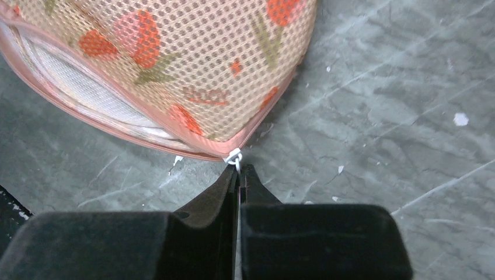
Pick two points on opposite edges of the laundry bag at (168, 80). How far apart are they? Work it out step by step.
True span ≈ 13.5 cm
Edge pixels: (23, 80), (290, 80)
Apparent span = 290 - 23 = 267 px
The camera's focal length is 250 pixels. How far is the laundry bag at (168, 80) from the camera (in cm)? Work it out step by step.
Distance = focal length * true span / apparent span = 250 * 13.5 / 267 = 12.6 cm
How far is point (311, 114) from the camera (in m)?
0.148
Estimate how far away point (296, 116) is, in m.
0.150
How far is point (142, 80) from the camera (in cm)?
12.4
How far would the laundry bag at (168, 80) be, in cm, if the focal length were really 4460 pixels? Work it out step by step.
Distance = focal length * true span / apparent span = 4460 * 13.5 / 267 = 225.5 cm
